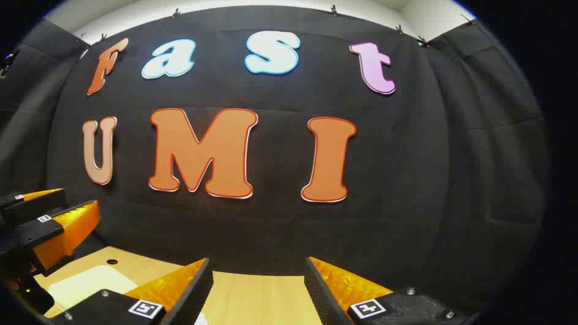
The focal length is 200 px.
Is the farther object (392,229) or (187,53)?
(392,229)

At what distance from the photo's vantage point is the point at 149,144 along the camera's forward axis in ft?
1.835

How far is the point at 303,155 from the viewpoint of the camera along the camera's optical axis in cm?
61.7

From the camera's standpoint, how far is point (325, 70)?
0.624m

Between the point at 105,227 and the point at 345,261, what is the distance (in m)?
1.004

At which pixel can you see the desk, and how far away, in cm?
[261, 301], 50.2 cm

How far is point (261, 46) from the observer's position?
59.9 cm

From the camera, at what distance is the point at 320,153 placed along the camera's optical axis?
625 millimetres

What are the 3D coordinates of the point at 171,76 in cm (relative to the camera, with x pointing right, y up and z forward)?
(-38.4, 36.1, 56.5)

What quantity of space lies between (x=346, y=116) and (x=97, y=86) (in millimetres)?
1011

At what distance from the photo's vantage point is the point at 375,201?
66.2 centimetres

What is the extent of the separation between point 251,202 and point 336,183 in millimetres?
276

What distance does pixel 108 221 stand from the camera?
534 millimetres

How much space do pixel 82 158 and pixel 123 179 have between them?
27.9 centimetres

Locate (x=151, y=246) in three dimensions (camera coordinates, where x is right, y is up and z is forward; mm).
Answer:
(-510, -353, 566)

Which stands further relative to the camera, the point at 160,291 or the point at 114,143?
the point at 114,143

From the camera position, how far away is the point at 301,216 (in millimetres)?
628
